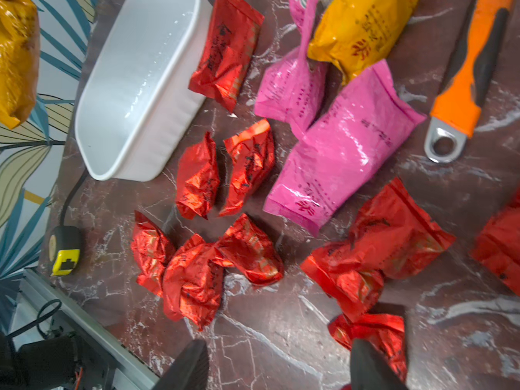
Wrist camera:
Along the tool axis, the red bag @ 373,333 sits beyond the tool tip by fifty-nine millimetres.
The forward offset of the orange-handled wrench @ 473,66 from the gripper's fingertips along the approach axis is one hundred twenty-nine millimetres.
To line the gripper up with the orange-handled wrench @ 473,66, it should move one hundred twenty-eight millimetres right and eighty-eight millimetres up.
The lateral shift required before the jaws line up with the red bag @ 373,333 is sixty-five millimetres right.
